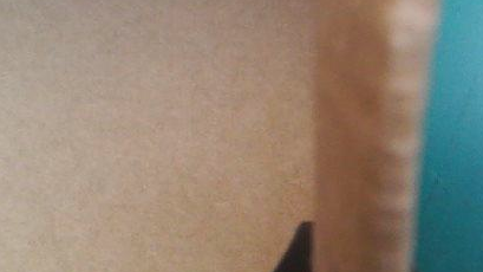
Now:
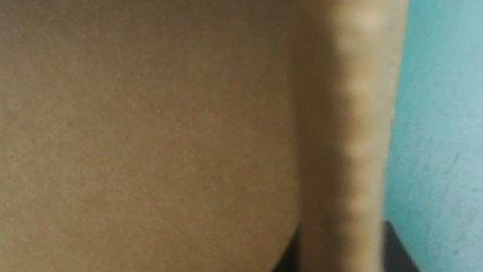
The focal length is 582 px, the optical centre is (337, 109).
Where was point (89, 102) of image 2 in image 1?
out of view
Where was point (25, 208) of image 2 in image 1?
out of view
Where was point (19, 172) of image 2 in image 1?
out of view
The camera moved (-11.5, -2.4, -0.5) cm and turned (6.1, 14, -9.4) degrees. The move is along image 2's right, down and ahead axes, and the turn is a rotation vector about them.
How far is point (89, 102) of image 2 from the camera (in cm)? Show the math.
Same point in image 1: out of view, so can't triangulate
Estimated depth ≈ 17.6 cm
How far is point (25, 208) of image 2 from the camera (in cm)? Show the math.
Same point in image 1: out of view, so can't triangulate
Estimated depth ≈ 18.5 cm
